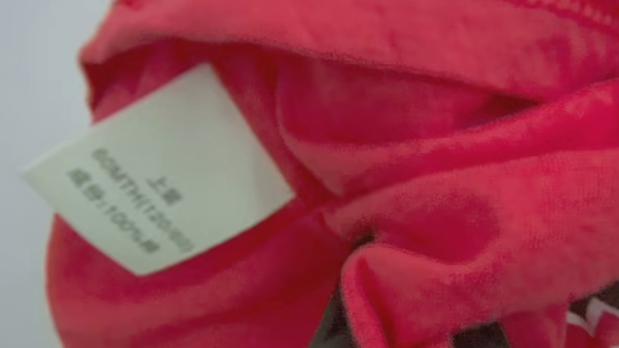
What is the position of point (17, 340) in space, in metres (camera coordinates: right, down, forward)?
(-0.233, 0.135, 0.477)

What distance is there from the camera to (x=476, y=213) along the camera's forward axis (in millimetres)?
80

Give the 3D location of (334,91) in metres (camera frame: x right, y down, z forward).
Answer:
(0.004, -0.013, 0.090)

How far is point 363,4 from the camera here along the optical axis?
3.35 inches

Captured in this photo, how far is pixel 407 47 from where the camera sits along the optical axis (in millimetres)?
84

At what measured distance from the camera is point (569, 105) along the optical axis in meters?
0.081

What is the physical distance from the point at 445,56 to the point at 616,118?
2.8 cm

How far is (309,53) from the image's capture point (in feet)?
0.282

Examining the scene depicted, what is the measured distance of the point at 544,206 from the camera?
77 millimetres

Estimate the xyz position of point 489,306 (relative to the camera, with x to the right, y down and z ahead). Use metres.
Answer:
(0.026, 0.019, 0.079)

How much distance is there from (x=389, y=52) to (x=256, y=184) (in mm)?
34

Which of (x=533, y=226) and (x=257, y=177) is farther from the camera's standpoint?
(x=257, y=177)

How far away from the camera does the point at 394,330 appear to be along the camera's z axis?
0.268 ft

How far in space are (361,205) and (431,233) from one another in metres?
0.013

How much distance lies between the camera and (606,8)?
84mm

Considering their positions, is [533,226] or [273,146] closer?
[533,226]

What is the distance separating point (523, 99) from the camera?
87 mm

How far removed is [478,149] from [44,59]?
0.413 meters

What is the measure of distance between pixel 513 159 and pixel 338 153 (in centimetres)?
2.8
